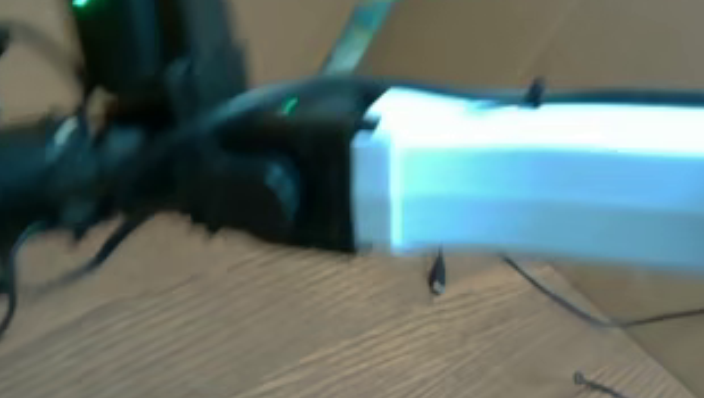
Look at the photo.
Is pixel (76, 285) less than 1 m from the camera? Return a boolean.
True
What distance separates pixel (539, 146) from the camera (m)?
0.276
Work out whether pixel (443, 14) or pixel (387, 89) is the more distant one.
pixel (443, 14)
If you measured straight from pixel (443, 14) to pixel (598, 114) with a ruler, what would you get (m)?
0.808
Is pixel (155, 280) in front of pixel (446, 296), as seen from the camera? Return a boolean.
True
